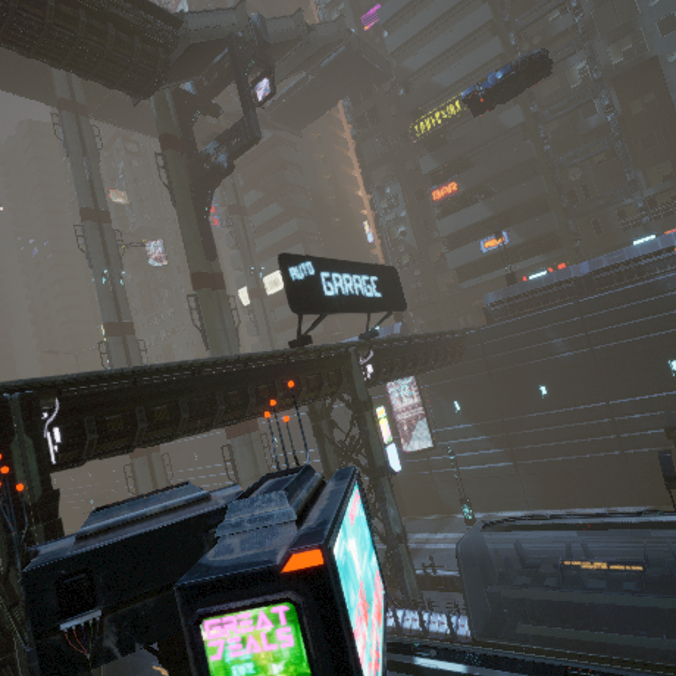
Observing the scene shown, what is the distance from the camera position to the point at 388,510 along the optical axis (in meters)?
20.5

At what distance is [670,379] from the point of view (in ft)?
83.8

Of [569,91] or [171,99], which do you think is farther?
[569,91]

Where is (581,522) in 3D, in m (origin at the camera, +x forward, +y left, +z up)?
(13.12, -6.69, -5.11)

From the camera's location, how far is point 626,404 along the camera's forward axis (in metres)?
26.6

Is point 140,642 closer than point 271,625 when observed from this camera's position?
No

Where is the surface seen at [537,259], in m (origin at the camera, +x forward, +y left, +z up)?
(37.85, -15.67, 6.19)

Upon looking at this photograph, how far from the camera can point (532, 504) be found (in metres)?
29.9

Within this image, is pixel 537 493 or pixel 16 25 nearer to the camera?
pixel 16 25

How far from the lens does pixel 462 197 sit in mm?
41337

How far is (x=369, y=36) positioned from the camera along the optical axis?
4877 cm

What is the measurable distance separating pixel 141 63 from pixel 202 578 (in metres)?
26.4

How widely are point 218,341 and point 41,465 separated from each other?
17512 millimetres

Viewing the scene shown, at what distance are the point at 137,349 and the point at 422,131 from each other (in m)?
30.6

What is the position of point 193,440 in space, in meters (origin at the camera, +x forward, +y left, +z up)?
(49.38, 15.49, -10.90)

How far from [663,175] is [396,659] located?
1727 inches

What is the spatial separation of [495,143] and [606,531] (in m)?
33.8

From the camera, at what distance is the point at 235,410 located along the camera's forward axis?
15190 millimetres

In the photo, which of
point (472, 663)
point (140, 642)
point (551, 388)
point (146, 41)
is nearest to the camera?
point (140, 642)

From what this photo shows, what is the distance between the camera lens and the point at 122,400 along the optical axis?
1186 cm

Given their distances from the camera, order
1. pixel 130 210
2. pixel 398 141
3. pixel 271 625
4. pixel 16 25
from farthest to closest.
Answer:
pixel 130 210 > pixel 398 141 > pixel 16 25 > pixel 271 625

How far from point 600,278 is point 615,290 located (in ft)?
4.11

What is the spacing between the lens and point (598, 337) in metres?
27.2
